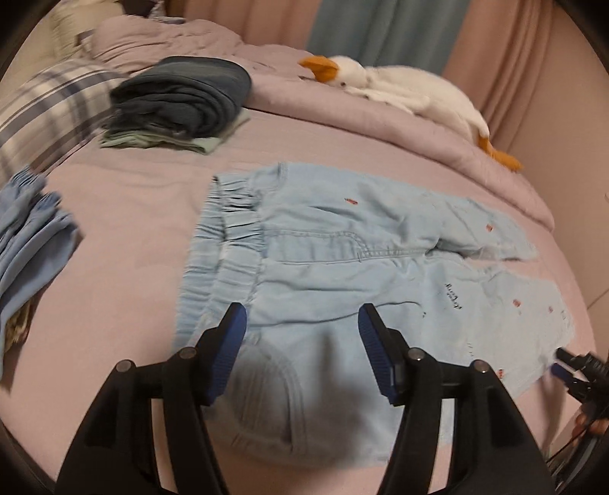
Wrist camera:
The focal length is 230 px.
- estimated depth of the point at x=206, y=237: 19.5 centimeters
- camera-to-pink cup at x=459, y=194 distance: Not visible
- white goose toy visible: Yes
